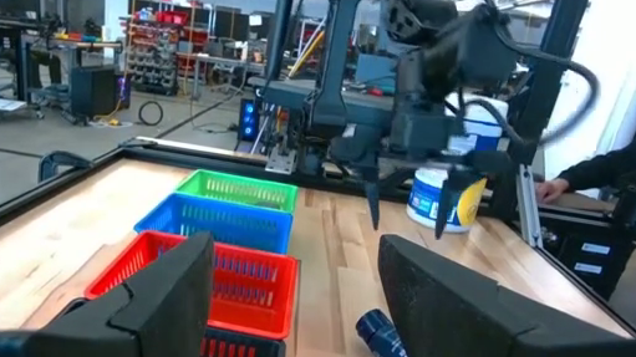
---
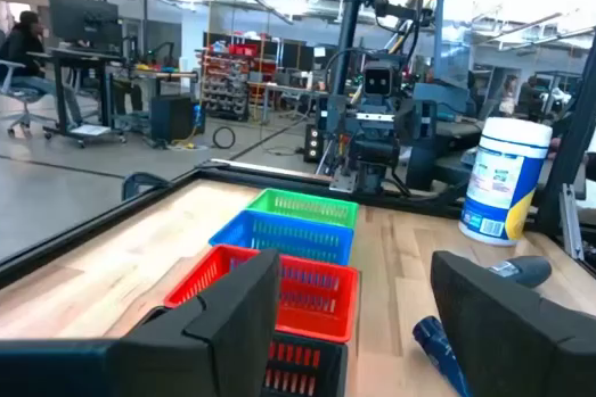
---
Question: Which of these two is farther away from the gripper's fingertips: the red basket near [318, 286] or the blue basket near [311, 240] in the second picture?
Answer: The blue basket.

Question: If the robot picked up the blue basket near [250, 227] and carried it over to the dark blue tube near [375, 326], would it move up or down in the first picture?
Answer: Down.

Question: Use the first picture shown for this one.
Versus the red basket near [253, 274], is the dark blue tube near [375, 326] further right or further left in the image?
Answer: Right.

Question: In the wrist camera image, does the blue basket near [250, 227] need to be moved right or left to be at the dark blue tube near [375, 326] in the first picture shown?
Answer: Right.

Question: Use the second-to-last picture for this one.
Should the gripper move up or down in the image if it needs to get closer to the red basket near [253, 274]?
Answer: Down.

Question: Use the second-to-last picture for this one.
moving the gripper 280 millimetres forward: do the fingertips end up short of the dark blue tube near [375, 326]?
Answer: No.

